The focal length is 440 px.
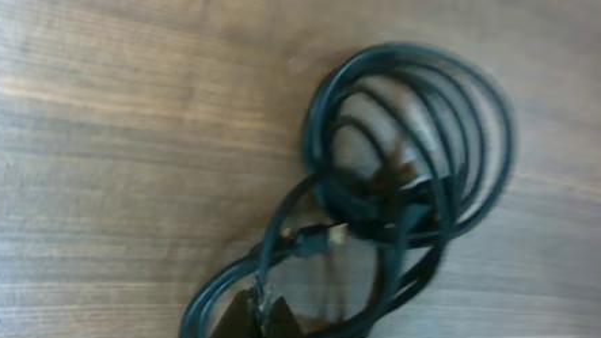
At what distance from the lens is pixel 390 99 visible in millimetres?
262

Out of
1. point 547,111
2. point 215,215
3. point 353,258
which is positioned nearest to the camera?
point 215,215

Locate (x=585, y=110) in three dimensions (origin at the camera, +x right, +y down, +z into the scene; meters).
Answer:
(0.203, -0.042, 0.329)

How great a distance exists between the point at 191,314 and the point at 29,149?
116 mm

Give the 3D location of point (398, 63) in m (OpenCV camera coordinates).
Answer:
(0.055, -0.061, 0.255)

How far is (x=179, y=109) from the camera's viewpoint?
0.21m

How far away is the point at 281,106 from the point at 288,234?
73mm

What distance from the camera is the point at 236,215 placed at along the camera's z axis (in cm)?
24.2

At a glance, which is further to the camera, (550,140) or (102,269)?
(550,140)

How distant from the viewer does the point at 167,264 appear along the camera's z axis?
0.23 metres

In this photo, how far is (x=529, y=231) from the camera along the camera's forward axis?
1.110 ft

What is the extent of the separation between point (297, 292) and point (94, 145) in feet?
0.48

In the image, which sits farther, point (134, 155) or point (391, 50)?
point (391, 50)

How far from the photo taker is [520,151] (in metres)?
0.31

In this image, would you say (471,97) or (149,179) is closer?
(149,179)

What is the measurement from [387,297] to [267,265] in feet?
0.28

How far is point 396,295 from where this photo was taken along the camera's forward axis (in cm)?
29.1

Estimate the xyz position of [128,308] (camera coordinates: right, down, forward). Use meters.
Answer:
(-0.093, 0.075, 0.231)

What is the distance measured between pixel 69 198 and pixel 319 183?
0.428 feet

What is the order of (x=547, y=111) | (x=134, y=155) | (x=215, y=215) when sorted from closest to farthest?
(x=134, y=155) → (x=215, y=215) → (x=547, y=111)

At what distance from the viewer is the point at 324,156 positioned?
0.811 feet

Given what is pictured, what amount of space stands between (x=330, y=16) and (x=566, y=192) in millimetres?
234

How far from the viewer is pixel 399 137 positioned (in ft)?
0.89
